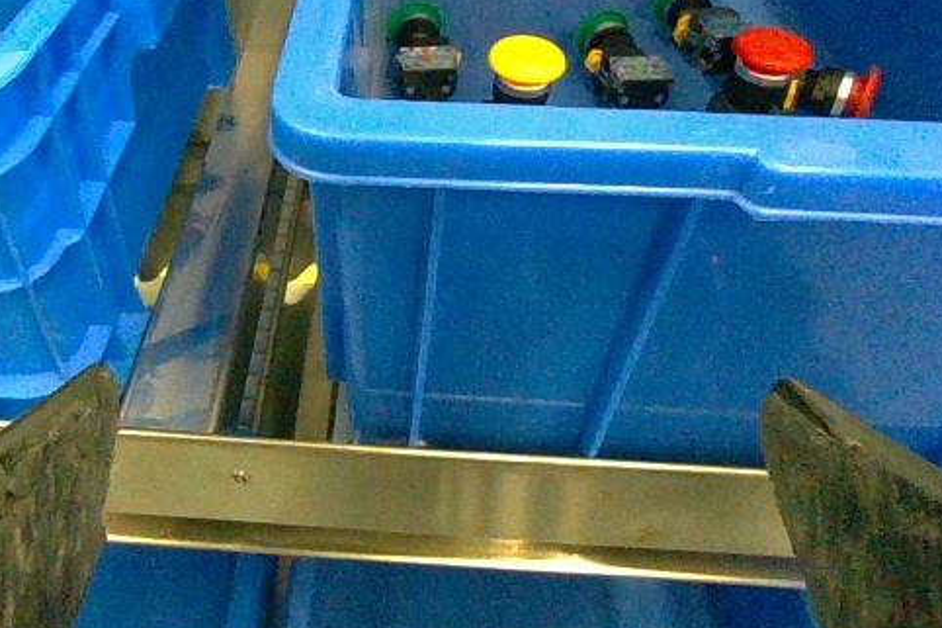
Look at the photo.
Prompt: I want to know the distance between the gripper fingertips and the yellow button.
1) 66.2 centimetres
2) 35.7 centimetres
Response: 2

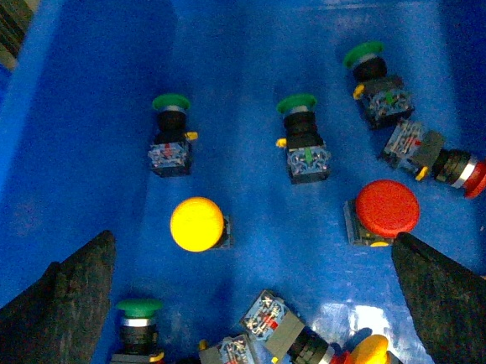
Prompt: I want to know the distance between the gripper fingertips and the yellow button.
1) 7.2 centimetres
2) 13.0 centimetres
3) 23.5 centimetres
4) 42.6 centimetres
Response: 2

